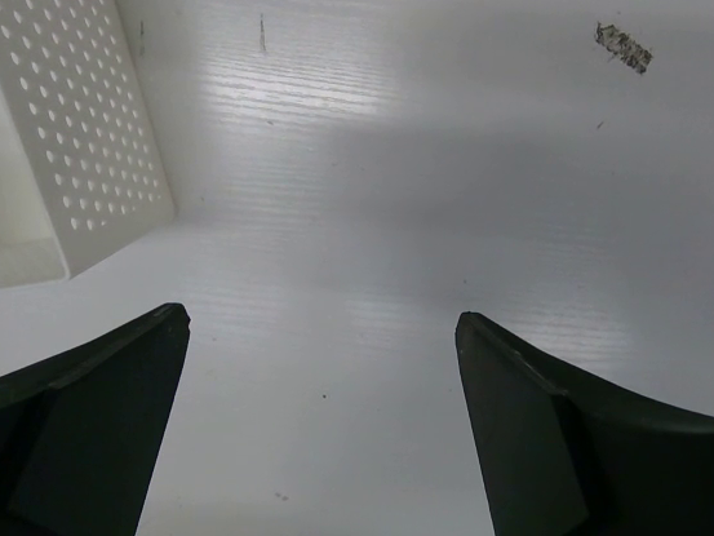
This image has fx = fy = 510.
- Quick one: depth of the spot at (536, 337)?
- About 29.6 cm.
- What is the distance between the camera and the spot at (368, 94)?
- About 25.8 cm.
- Looking at this photo, what's the depth of the spot at (380, 434)?
- About 32.8 cm.
- Would the spot at (660, 468) be more than 9 cm from the camera in this shot?
- No.
- From the spot at (213, 260), how far is the spot at (536, 337)?
- About 19.3 cm.
- Please report how much more distance separates the camera from the spot at (213, 260) than from the spot at (634, 105).
- About 4.6 cm.
- depth from camera for the spot at (96, 500)
- About 9.6 cm.
- In three-dimensional space, how far apart are the spot at (96, 500) and the spot at (660, 468)?
- About 9.5 cm.
